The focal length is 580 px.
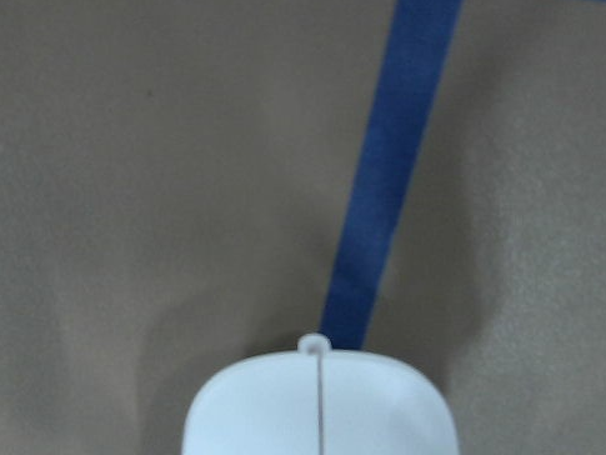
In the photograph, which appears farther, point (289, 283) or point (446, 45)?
point (289, 283)

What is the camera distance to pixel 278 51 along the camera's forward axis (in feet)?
0.311

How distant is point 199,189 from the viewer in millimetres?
106

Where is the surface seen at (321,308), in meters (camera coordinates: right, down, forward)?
(0.004, 0.017, 0.120)

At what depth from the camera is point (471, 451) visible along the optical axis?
14.3 cm

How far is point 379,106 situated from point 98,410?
9.3 cm

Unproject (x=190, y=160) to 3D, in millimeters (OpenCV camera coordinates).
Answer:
(-20, -12, 103)

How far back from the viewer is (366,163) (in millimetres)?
105

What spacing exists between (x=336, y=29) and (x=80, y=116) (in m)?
0.046

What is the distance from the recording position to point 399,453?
114 millimetres

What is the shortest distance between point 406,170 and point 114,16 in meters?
0.056

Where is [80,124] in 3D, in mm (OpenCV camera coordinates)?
(-39, -18, 99)

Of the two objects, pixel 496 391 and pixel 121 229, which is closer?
pixel 121 229

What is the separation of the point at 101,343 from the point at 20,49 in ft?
0.202

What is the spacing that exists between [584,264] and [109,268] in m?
0.094

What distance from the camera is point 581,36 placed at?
0.096 m

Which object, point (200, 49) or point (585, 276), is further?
point (585, 276)

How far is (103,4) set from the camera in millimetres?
90

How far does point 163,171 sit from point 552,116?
0.069 m

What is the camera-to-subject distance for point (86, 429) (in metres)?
0.135

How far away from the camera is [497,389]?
0.437ft
